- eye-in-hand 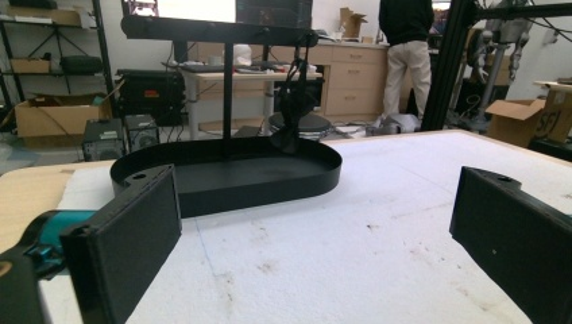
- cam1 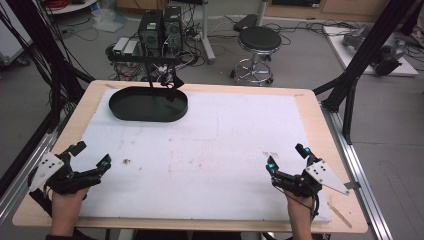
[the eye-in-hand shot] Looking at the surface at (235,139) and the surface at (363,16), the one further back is the surface at (363,16).
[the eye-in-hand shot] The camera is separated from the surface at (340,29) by 10.5 feet.
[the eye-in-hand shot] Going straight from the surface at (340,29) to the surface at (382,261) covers 11.0 feet.
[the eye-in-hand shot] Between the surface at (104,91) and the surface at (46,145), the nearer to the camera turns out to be the surface at (46,145).
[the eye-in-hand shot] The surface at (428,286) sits 0.8 feet from the camera.
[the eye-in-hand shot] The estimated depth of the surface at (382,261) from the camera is 0.9 feet.
